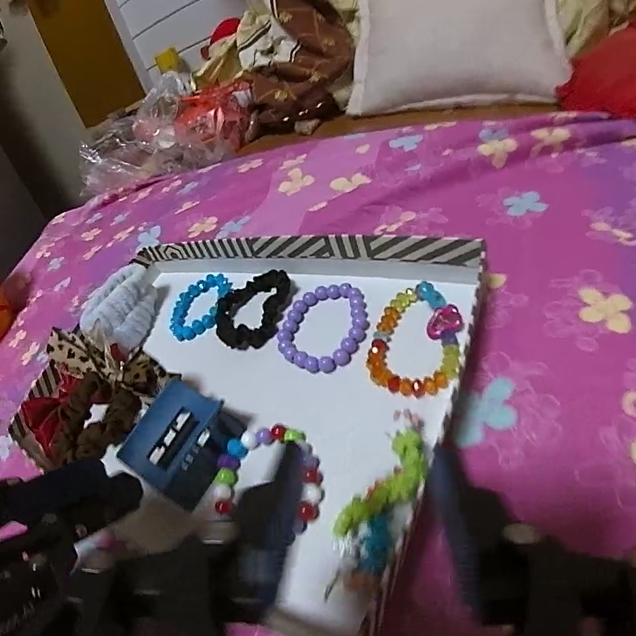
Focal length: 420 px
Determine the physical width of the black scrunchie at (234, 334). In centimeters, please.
roughly 6.0 cm
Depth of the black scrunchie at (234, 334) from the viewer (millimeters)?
roughly 280 mm
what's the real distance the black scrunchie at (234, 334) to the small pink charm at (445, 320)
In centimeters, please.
roughly 14.4 cm
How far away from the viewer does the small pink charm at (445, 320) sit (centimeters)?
roughly 24.2 cm
